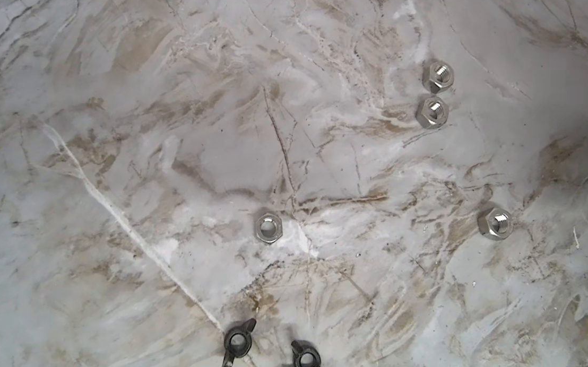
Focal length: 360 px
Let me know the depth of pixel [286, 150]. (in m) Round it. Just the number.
0.31
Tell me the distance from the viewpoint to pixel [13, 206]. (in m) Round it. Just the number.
0.26
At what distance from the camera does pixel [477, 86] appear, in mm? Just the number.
357
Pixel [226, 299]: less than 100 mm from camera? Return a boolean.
False
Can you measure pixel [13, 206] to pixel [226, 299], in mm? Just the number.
175
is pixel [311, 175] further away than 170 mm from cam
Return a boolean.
True
